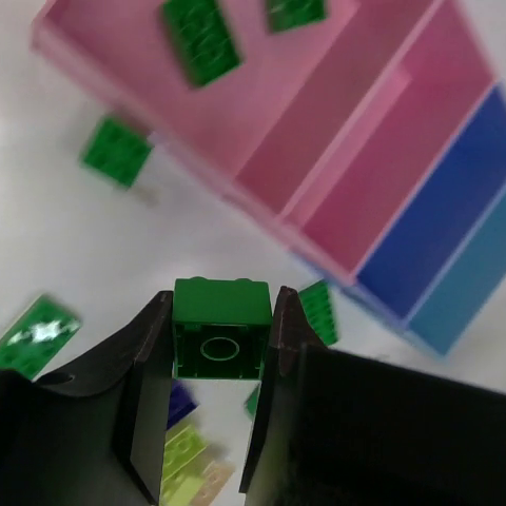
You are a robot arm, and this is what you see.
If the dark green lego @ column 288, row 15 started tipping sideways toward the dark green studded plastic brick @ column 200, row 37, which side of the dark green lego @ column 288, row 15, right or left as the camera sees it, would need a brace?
left

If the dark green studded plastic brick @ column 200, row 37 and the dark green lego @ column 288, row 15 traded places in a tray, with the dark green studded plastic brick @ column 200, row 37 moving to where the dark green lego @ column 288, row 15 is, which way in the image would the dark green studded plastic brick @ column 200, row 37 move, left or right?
right

